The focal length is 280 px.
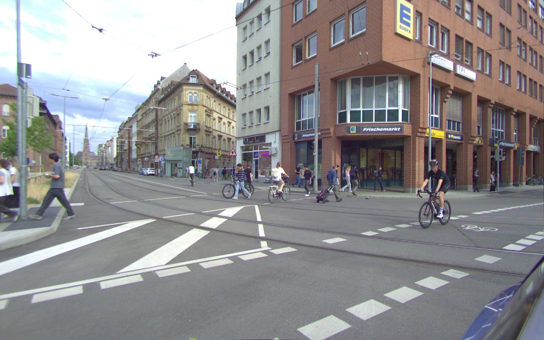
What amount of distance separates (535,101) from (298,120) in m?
27.1

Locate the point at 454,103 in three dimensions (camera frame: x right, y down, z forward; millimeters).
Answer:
(14286, -4674, 21541)

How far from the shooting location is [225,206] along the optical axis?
35.0ft

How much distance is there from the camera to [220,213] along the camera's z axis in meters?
9.27

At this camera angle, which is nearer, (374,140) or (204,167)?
(374,140)

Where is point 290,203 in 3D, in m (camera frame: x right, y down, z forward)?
(0.91, 1.50, 11.76)

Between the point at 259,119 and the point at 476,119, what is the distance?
1803cm

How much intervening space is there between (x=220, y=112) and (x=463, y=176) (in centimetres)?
4433

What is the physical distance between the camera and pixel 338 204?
11.8m

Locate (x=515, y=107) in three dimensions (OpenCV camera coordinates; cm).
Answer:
(2394, -554, 2728)

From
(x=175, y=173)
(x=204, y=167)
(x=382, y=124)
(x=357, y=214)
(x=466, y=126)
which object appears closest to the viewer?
(x=357, y=214)

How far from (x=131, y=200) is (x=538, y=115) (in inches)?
1638

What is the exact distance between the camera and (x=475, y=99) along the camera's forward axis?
21848mm

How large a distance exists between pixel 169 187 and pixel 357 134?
533 inches

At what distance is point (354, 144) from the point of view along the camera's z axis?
21726 mm

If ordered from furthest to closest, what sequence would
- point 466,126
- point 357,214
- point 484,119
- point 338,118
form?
point 484,119 → point 466,126 → point 338,118 → point 357,214

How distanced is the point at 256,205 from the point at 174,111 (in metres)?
46.4

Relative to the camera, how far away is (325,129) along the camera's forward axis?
19.4 meters

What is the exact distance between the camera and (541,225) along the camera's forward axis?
771 centimetres

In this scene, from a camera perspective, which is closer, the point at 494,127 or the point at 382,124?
the point at 382,124

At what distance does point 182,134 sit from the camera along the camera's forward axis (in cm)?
4813

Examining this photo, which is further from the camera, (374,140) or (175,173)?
(175,173)

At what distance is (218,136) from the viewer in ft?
184
